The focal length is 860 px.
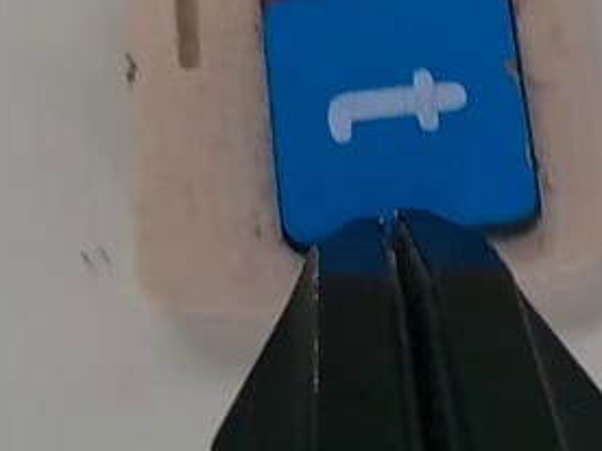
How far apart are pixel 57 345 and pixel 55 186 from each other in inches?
1.01

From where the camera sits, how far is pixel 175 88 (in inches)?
4.60

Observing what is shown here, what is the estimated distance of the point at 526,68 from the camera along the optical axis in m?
0.114

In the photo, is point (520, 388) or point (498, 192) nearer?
point (520, 388)

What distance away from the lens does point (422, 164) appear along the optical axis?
103mm

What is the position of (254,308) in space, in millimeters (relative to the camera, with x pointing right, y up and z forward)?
(-6, -11, 112)

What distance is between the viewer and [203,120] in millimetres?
116

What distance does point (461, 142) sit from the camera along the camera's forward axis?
0.104 metres

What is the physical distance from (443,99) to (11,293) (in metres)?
0.078

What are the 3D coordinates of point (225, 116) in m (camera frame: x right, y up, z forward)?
(-0.010, 0.015, 0.115)

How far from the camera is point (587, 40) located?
11.8cm

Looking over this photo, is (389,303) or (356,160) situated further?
(356,160)

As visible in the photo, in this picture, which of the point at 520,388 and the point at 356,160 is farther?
the point at 356,160

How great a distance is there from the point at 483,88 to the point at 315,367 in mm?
51

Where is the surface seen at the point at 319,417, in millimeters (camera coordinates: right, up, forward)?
(1, -14, 64)

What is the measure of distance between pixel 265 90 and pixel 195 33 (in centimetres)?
1.3

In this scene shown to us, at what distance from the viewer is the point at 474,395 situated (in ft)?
0.210

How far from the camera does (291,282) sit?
111mm

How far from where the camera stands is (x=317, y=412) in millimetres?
64

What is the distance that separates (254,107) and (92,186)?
0.040 metres
